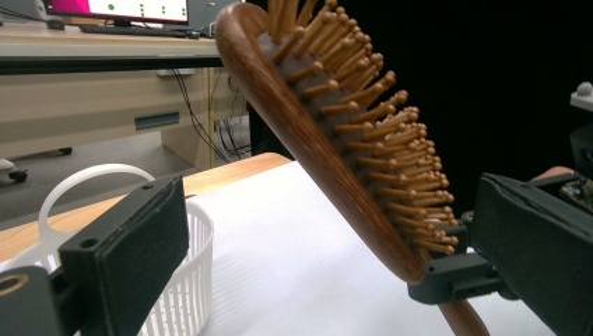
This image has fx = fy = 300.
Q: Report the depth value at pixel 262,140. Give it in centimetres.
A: 155.3 cm.
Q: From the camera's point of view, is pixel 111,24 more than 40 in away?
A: Yes.
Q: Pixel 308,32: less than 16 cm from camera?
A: Yes.
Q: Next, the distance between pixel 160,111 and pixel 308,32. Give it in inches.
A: 59.9 in.
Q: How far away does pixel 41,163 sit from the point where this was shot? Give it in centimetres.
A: 167.6 cm.
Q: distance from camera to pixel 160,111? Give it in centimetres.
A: 143.4 cm.
